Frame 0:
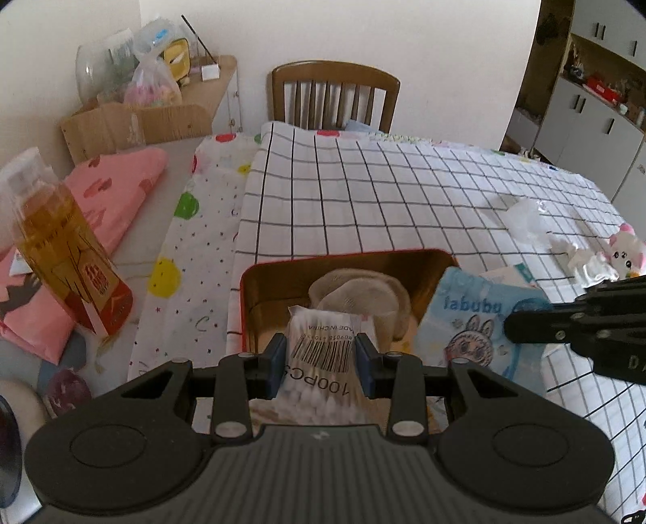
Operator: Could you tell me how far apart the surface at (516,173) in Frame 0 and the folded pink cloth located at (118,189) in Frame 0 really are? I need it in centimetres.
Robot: 72.4
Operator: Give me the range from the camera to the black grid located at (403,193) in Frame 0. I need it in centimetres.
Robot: 41.2
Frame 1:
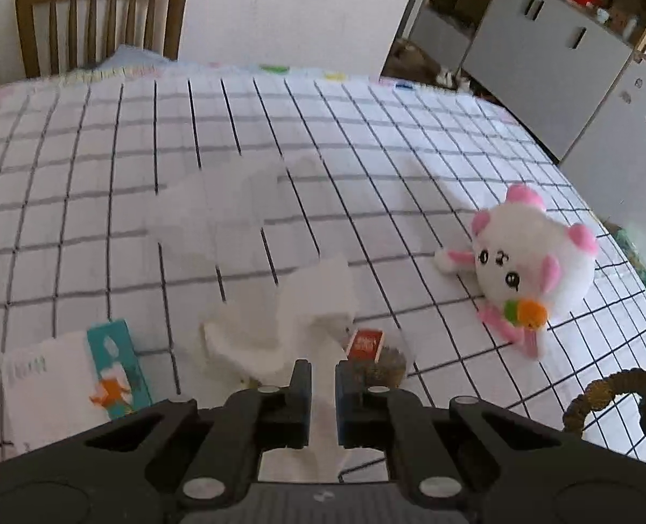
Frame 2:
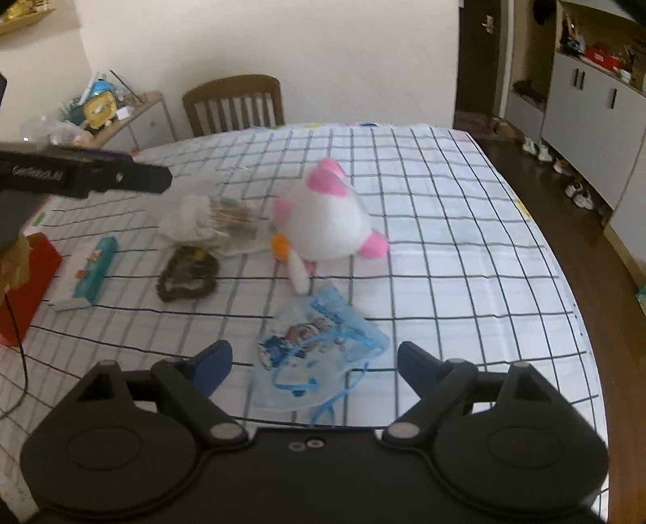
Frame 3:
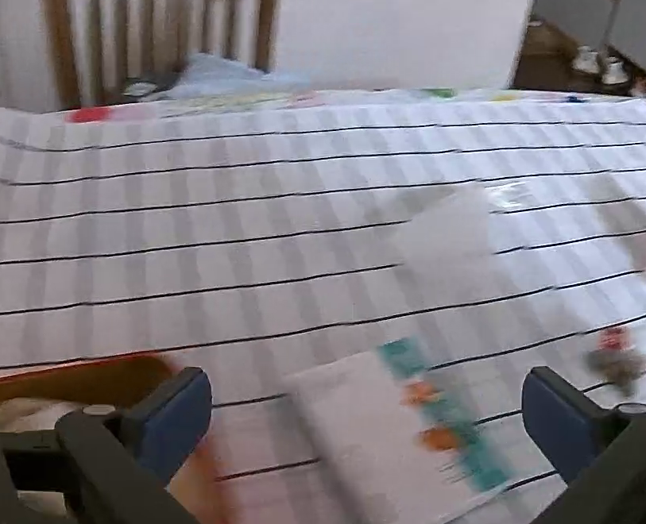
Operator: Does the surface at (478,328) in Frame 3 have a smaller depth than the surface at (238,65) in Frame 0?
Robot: yep
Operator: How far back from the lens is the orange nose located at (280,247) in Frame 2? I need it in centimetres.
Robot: 26.8
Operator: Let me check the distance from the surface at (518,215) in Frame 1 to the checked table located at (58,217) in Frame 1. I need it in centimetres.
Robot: 35.8
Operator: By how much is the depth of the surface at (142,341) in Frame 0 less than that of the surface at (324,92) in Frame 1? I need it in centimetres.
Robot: 21.9
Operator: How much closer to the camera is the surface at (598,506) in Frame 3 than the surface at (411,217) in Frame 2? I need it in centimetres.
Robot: 27.5
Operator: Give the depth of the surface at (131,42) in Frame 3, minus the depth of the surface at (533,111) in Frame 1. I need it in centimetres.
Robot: -86.6
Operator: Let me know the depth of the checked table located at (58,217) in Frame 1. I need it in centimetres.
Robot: 26.0
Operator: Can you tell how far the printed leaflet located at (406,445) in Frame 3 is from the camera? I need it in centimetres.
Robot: 30.9
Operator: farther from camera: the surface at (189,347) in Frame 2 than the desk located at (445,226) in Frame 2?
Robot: nope
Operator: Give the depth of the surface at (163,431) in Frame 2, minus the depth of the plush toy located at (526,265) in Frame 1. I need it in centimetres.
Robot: -21.5
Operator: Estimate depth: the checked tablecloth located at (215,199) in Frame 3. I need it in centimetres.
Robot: 48.3
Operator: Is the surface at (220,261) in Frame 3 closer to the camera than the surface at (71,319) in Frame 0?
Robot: nope
